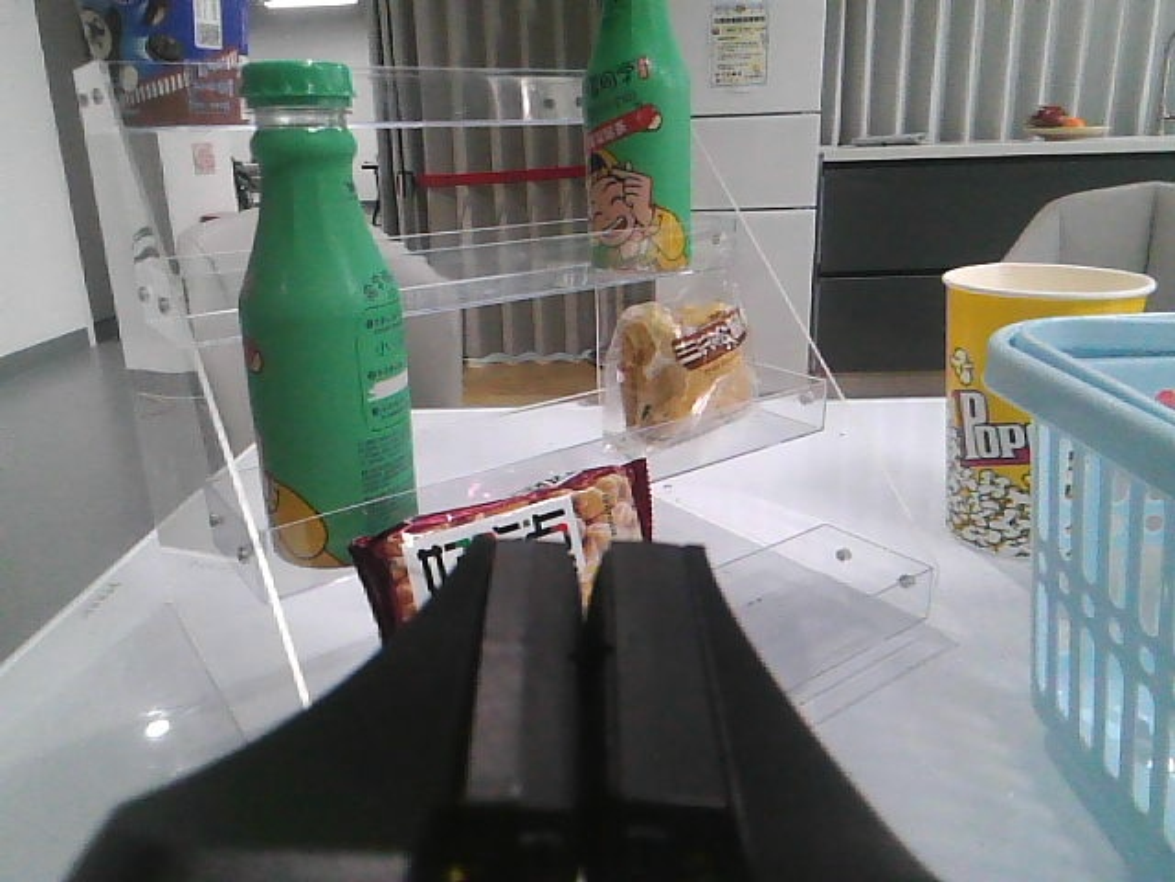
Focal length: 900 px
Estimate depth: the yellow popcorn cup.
~54.7 centimetres
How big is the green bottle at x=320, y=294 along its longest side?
~20.0 centimetres
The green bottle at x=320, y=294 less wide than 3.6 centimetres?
nope
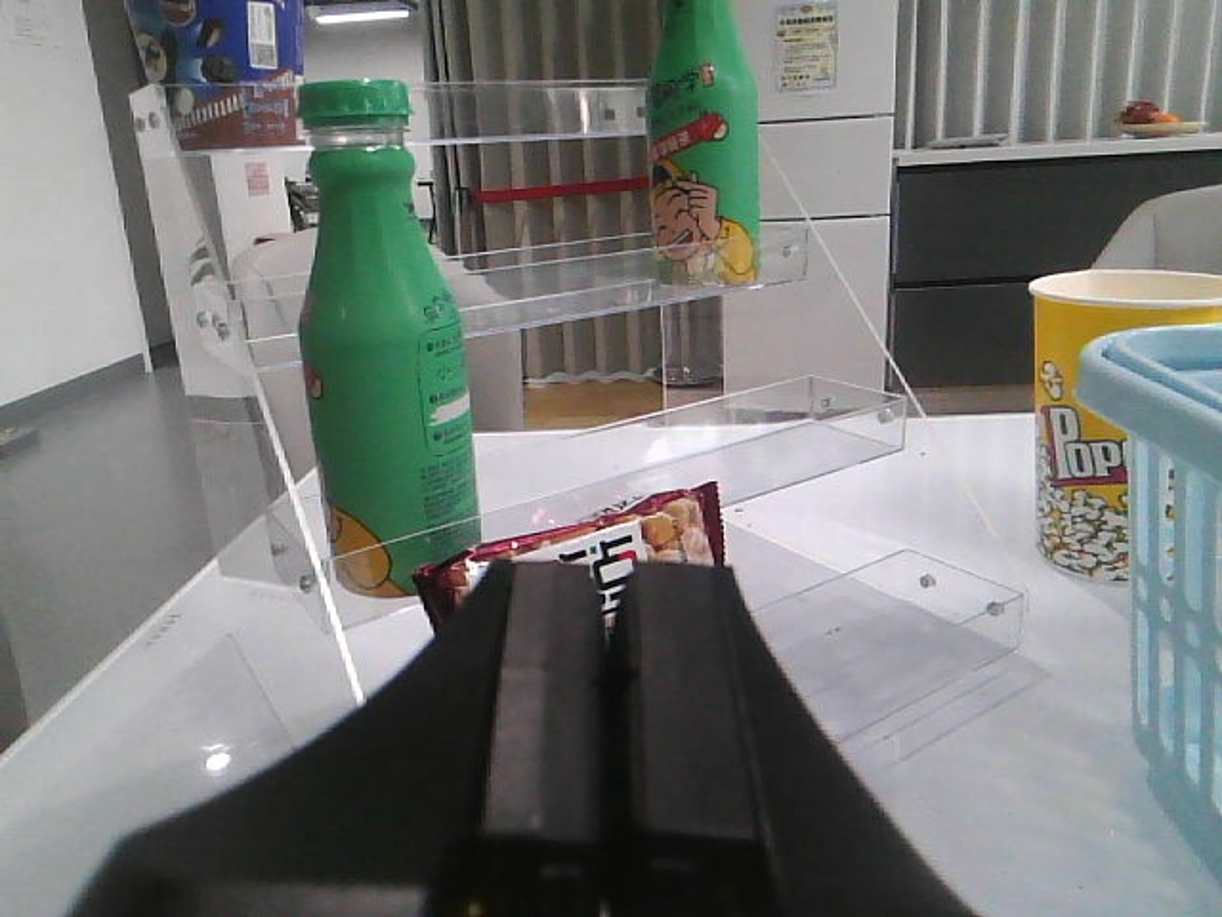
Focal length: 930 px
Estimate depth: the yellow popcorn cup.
~53.4 centimetres
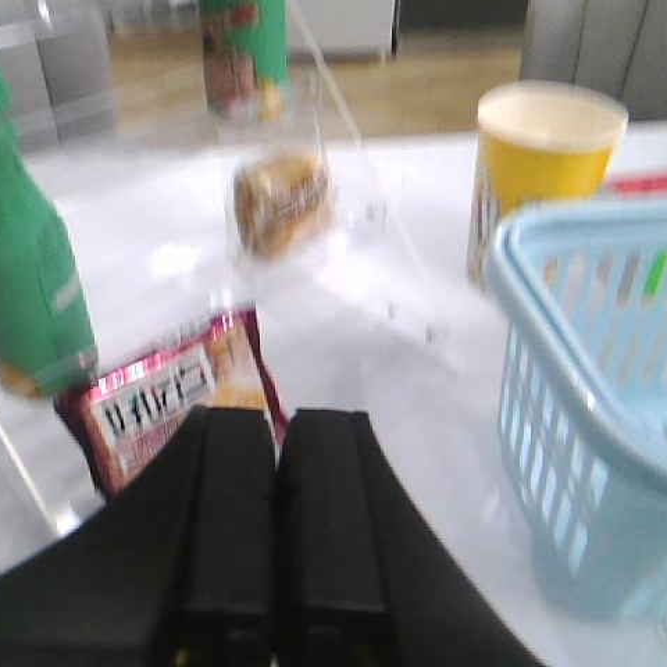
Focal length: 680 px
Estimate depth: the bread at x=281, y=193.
~49.6 centimetres
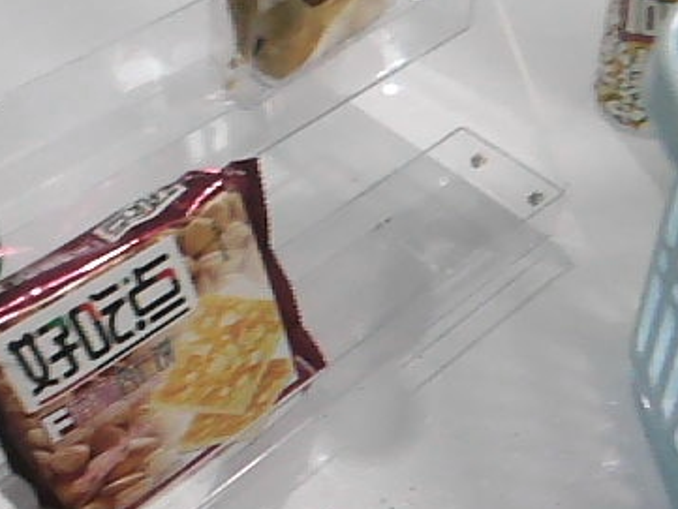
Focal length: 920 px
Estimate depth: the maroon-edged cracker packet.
~36.8 centimetres
